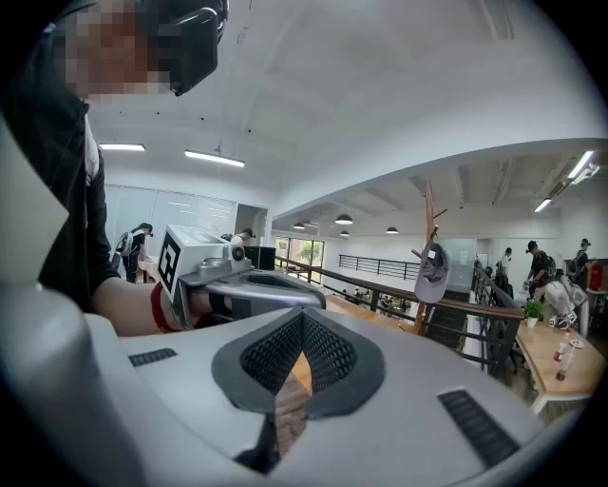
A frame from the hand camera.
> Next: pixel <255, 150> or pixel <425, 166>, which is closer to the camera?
pixel <425, 166>
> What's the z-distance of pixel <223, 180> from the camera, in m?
3.6
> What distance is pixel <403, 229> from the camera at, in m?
6.0
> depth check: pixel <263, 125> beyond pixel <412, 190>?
no
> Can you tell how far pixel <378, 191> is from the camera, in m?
4.8
